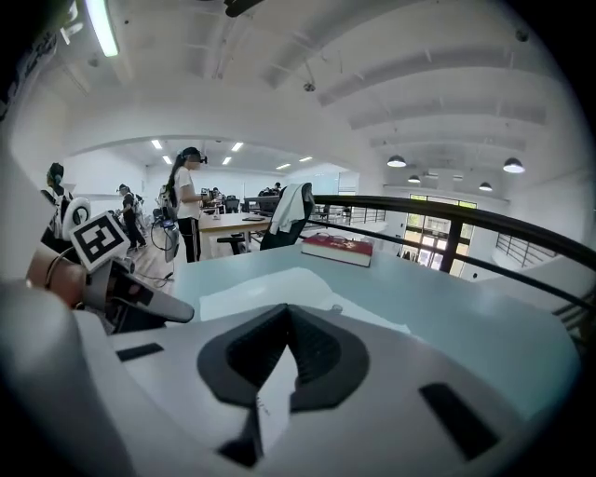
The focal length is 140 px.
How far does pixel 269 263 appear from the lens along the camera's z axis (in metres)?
0.49

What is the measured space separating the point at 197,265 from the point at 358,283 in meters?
0.52

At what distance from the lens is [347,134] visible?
3692mm

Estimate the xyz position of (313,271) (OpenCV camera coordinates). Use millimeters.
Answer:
(67, 109, 431)

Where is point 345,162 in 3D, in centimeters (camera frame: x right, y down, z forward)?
(170.1, -238.5, 404.6)

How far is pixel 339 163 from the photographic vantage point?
3961mm

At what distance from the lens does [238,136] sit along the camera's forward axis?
2288 millimetres

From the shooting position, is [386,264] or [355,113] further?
[355,113]

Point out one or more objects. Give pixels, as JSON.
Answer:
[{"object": "black curved metal railing", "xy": [466, 215]}]

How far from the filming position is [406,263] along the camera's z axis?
1.545ft

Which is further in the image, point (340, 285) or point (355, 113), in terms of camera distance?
point (355, 113)

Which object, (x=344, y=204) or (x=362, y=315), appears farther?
(x=344, y=204)

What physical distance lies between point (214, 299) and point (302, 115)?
13.288 feet

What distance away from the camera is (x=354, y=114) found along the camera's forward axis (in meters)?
3.02

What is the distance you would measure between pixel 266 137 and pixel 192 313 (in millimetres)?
3359

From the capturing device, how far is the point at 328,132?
336.2 centimetres

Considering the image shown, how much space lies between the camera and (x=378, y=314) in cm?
24.5

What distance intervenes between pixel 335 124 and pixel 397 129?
187.8 centimetres
